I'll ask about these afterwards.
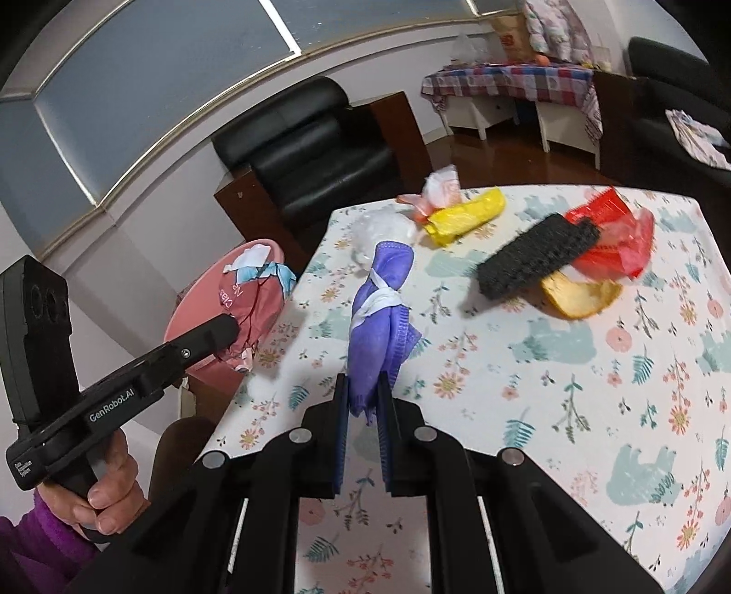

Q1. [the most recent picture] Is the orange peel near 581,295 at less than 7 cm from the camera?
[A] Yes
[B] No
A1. B

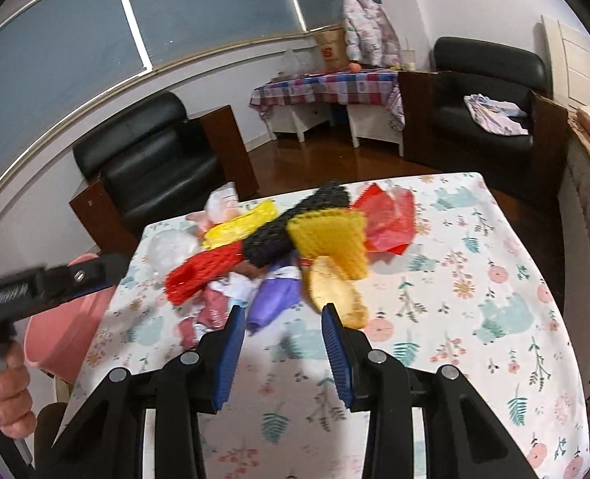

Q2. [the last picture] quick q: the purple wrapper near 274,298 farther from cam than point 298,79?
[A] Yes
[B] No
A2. B

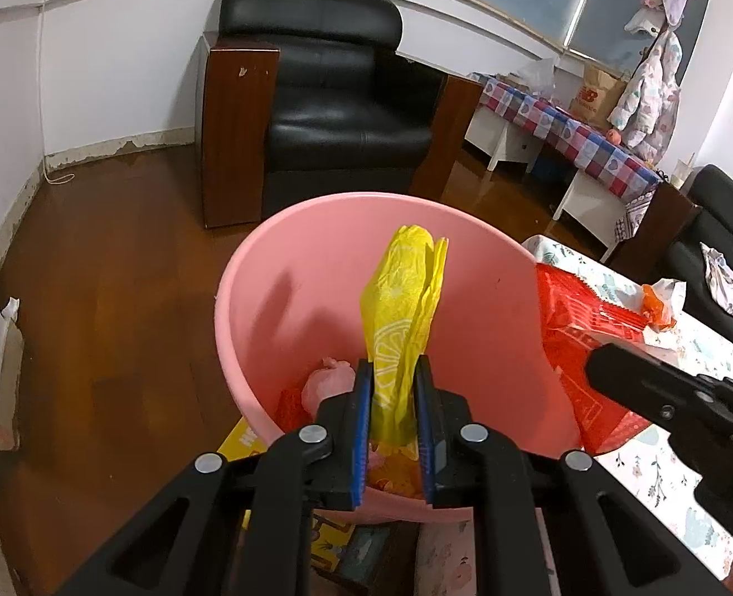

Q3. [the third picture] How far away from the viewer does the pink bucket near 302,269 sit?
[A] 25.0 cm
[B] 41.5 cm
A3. A

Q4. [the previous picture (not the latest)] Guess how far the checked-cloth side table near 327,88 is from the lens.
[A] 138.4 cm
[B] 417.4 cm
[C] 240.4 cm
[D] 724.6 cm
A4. A

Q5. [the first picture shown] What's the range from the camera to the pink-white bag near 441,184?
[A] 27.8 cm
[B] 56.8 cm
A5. A

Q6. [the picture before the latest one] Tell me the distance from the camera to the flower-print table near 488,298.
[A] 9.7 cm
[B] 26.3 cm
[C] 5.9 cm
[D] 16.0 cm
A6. D

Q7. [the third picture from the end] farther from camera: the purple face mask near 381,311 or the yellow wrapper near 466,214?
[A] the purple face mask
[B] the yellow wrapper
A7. B

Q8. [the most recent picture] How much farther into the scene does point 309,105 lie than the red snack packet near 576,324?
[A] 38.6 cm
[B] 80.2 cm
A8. B

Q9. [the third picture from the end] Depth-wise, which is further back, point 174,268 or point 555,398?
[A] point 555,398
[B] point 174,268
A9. B

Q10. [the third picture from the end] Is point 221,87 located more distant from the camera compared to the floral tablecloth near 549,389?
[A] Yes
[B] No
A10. A

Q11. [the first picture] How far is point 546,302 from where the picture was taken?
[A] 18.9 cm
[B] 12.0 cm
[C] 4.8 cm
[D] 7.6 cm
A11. A

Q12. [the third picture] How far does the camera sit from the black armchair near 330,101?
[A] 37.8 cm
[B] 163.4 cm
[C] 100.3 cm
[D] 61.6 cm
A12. C

